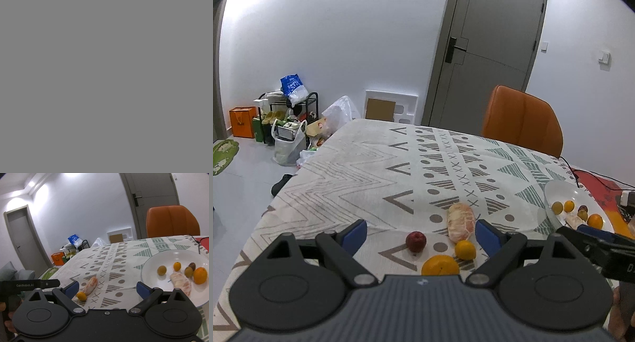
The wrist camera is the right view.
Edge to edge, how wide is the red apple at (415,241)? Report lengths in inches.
1.0 inches
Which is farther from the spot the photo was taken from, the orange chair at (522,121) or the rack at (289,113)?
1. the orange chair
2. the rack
2
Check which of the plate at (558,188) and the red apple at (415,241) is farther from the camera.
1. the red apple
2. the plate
2
